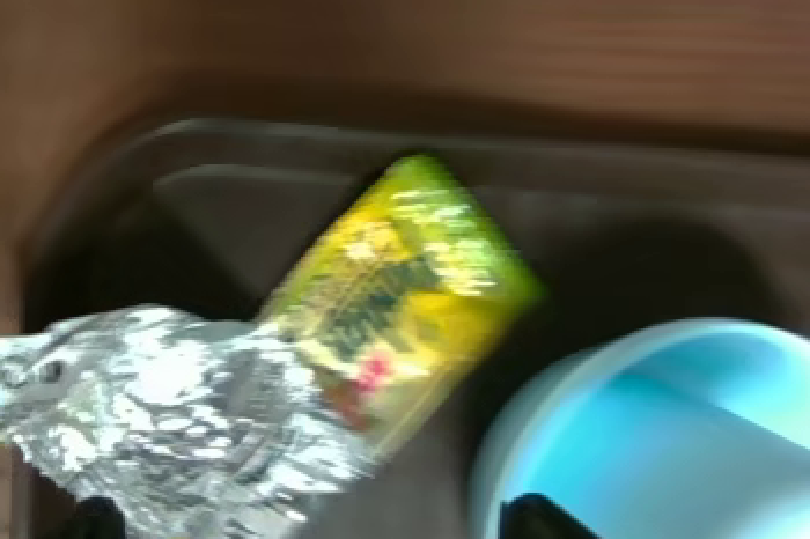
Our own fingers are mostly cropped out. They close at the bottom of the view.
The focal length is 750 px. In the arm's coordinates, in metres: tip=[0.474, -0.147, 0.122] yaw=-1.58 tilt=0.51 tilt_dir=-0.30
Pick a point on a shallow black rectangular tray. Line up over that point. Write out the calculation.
Shallow black rectangular tray: pixel (663, 234)
Going straight down, the gripper lands at: (240, 409)
Error right in the picture ≈ 0.131 m
Error up in the picture ≈ 0.050 m
Picture right, in the arm's axes = (cos(yaw), sin(yaw)) = (cos(-1.58), sin(-1.58)) = (-0.009, -1.000)
Picture up, in the arm's axes = (-sin(yaw), cos(yaw)) = (1.000, -0.009)
Move = error right × picture right + error up × picture up = 0.131 × (-0.009, -1.000) + 0.050 × (1.000, -0.009) = (0.049, -0.131) m
Goal = tip + move = (0.474, -0.147) + (0.049, -0.131) = (0.523, -0.278) m
Distance to move = √(0.049² + (-0.131)²) = 0.140 m
Already lined up (within 0.02 m)? 0.140 ≥ 0.02, so no
